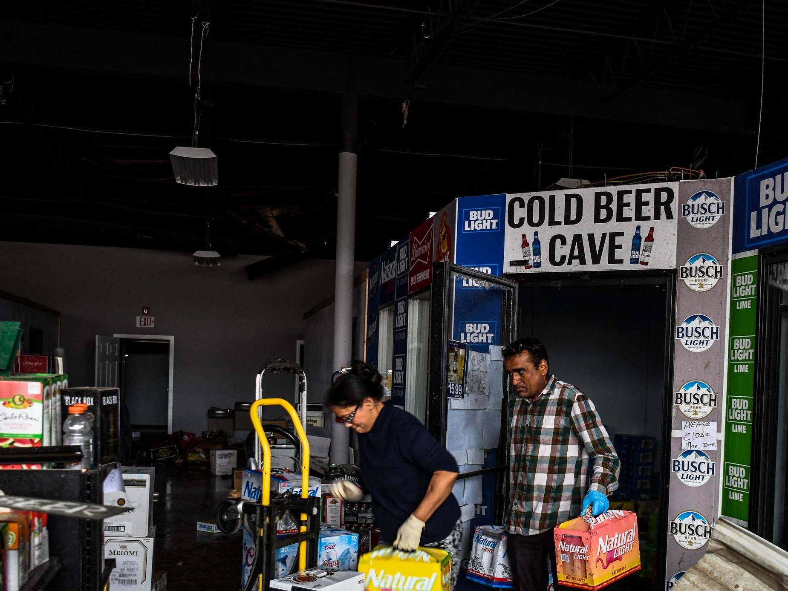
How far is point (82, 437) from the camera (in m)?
2.65
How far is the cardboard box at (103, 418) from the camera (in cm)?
280.7
